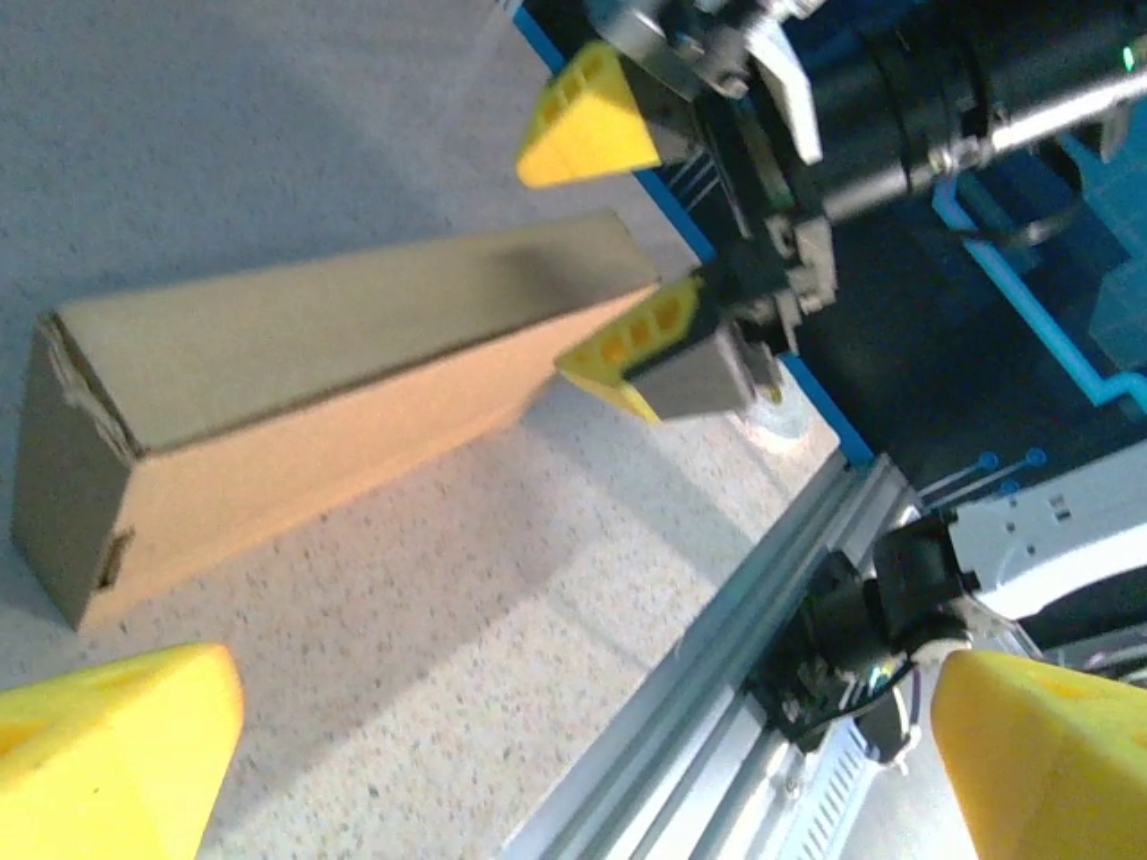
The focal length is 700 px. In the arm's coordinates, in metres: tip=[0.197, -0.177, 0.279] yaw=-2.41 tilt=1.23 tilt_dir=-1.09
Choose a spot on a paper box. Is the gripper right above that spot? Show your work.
Paper box: at (325, 387)
Spot straight below the gripper: below the image
Error right in the image ≈ -0.028 m
Error up in the image ≈ 0.117 m
Image right, in the arm's axes = (cos(yaw), sin(yaw)) = (cos(-2.41), sin(-2.41)) = (-0.744, -0.668)
Image up, in the arm's axes = (-sin(yaw), cos(yaw)) = (0.668, -0.744)
Move = error right × image right + error up × image up = -0.028 × (-0.744, -0.668) + 0.117 × (0.668, -0.744) = (0.099, -0.068) m
Goal = tip + move = (0.197, -0.177) + (0.099, -0.068) = (0.296, -0.245) m
Distance to move = √(0.099² + (-0.068)²) = 0.120 m
Lined up (within 0.02 m)? 0.120 ≥ 0.02, so no
